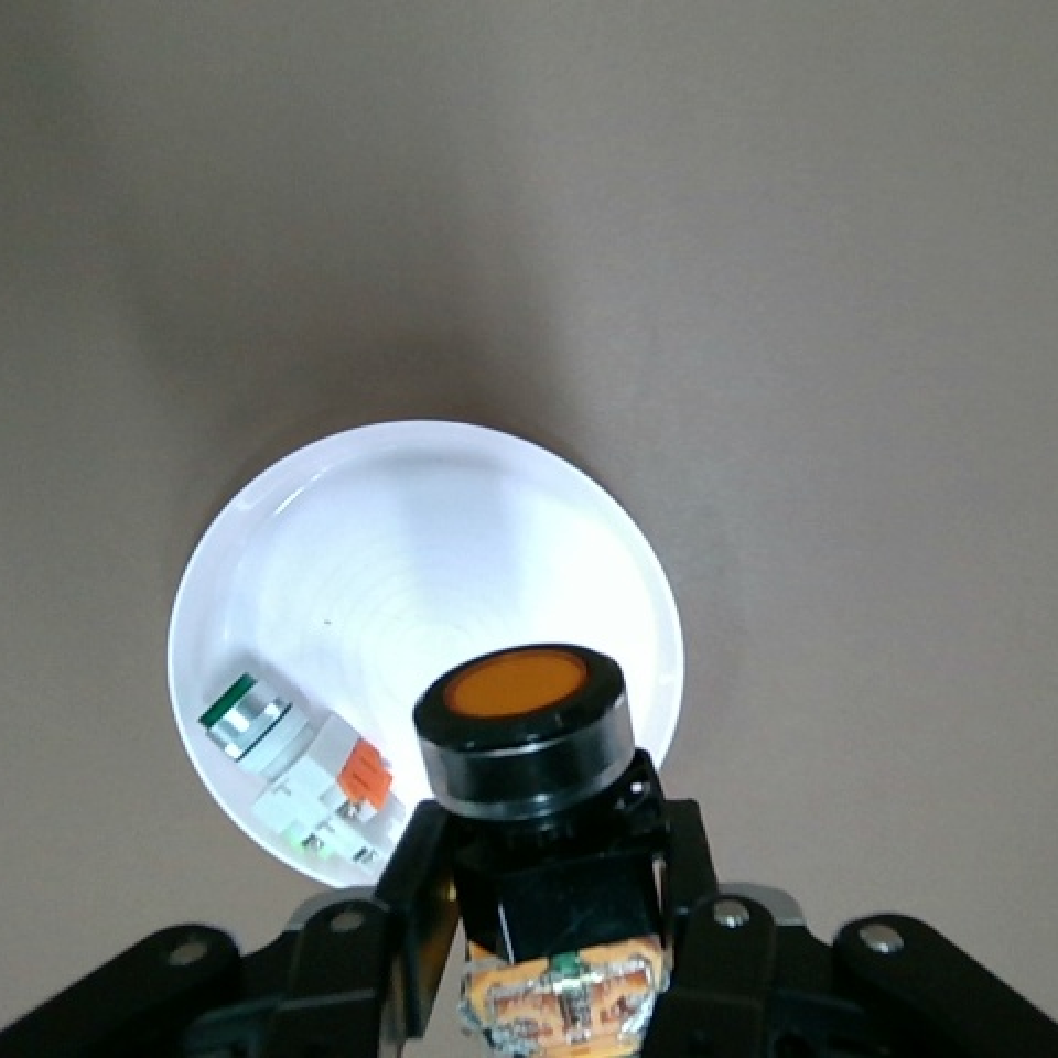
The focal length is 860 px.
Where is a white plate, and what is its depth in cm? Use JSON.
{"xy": [455, 552], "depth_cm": 31.4}
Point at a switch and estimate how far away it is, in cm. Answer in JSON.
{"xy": [523, 743], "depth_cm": 12.6}
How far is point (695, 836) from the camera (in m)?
0.141
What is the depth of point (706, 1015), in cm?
8.9
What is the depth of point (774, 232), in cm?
30.4
